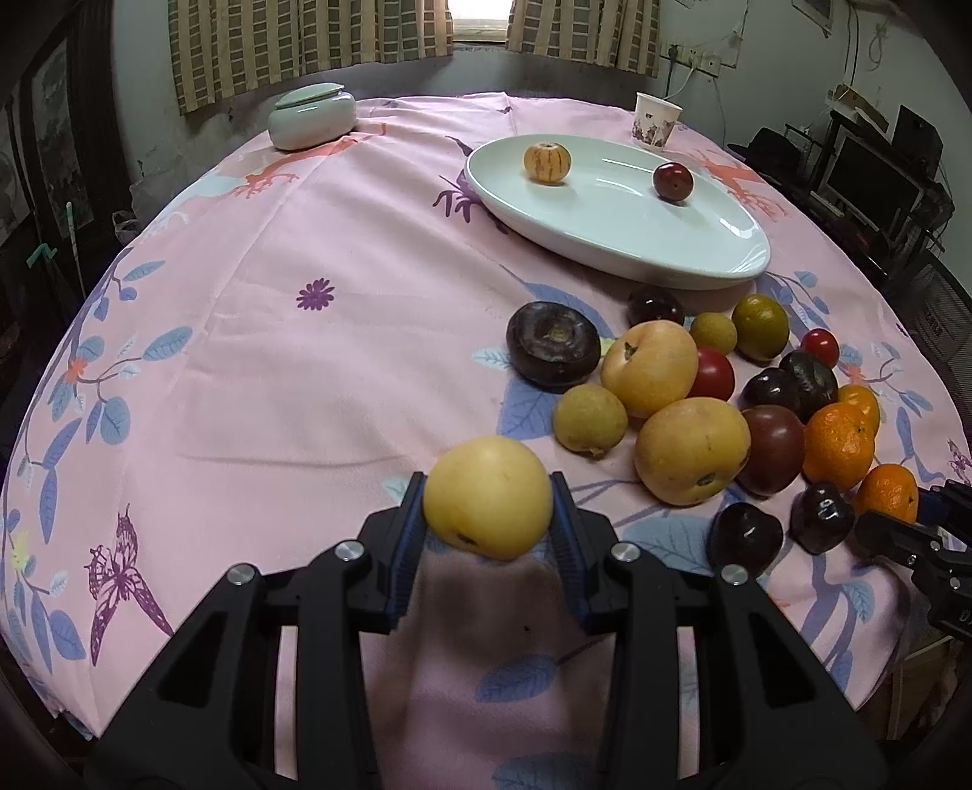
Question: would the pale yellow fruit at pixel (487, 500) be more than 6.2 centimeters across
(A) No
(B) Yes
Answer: A

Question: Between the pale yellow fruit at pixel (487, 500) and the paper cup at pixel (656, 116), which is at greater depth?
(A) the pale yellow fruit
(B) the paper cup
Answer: B

